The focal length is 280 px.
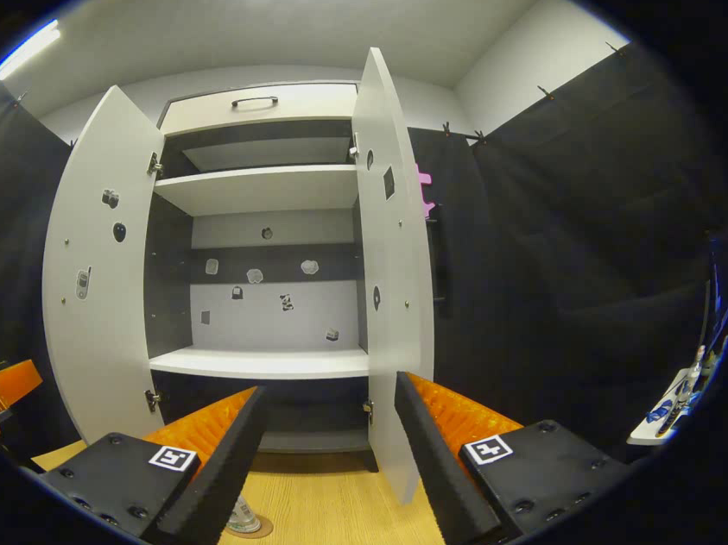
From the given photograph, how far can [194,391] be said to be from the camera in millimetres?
646

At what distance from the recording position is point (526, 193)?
100.6 centimetres

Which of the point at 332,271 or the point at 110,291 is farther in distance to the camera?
the point at 332,271

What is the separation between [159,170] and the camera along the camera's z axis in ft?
1.563

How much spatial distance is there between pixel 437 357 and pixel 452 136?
116.7 centimetres

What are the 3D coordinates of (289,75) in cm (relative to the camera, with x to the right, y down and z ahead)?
(-50.2, -173.1, 157.0)

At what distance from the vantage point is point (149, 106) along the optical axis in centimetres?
126.2

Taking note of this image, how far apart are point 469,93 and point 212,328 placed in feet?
8.471

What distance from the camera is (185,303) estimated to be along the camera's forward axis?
0.679 m

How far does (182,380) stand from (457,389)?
38.32 inches

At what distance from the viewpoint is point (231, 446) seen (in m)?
0.078

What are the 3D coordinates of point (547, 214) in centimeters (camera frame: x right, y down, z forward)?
(75.3, -25.4, 92.7)

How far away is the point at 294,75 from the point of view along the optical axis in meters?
1.581

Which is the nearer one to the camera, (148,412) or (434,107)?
(148,412)

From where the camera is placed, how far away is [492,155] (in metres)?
1.147

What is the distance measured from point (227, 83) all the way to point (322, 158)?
165.8cm

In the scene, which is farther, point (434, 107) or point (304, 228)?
point (434, 107)

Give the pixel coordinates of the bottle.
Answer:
[243, 515]
